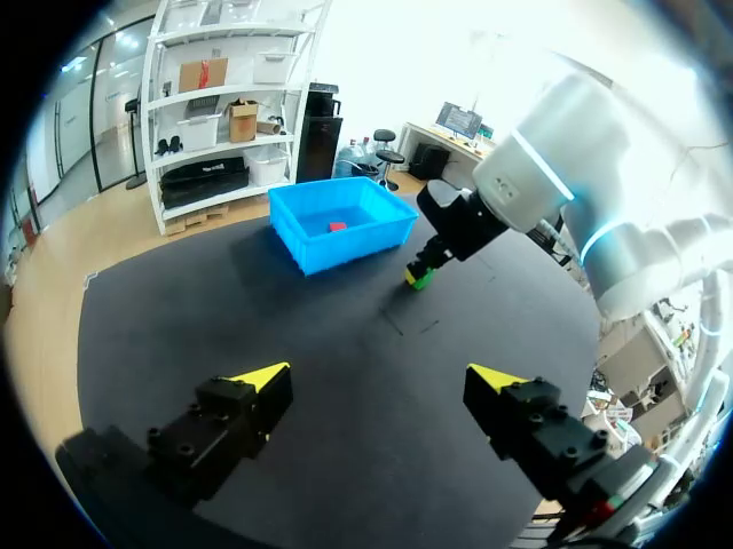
Operator: What depth does the camera see pixel (538,312) at?
[A] 31 cm
[B] 87 cm
[C] 43 cm
[D] 62 cm
Robot: C
Operator: I want to know how far pixel (226,211) is from the camera.
[A] 150 cm
[B] 302 cm
Robot: A
Operator: Which object, pixel (409,485) or pixel (523,398), has more distance to the camera?
[A] pixel (409,485)
[B] pixel (523,398)
Robot: A
Operator: Distance, pixel (369,418) to pixel (538,312)?
[A] 61 cm
[B] 42 cm
Robot: B
Operator: Quick one: pixel (435,237) or pixel (173,222), which is farther out from the camera?
[A] pixel (173,222)
[B] pixel (435,237)
Robot: A
Operator: distance from camera to pixel (369,418)?
[A] 50 cm
[B] 23 cm
[C] 107 cm
[D] 230 cm
Robot: B
